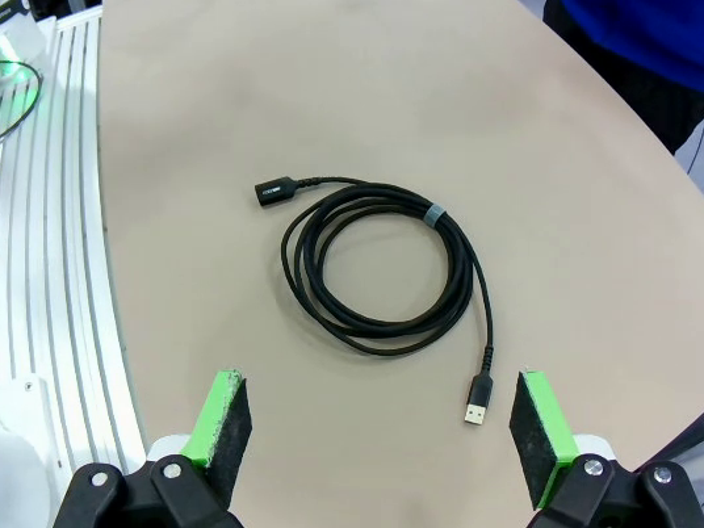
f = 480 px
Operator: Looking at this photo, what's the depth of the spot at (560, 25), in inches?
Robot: 28.4 in.
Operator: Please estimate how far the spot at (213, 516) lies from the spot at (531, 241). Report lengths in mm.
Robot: 369 mm.
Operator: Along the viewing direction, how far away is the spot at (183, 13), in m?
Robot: 0.555 m.
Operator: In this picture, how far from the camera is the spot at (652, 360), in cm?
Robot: 34.0 cm.
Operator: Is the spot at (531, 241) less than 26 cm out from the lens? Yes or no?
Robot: No.
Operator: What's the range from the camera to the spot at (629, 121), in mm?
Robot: 494 mm.
